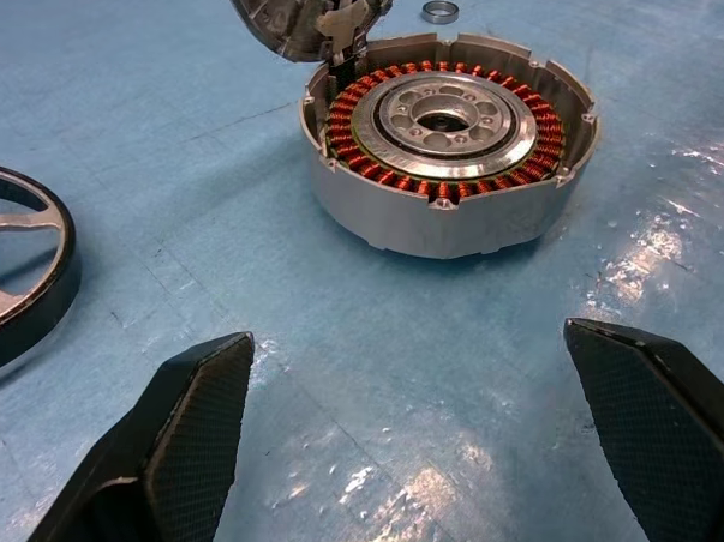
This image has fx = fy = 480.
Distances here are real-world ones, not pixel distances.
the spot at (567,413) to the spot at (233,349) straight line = 0.09 meters.
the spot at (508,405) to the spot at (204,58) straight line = 0.23 meters.
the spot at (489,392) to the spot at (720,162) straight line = 0.15 meters.
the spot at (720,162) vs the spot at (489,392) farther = The spot at (720,162).
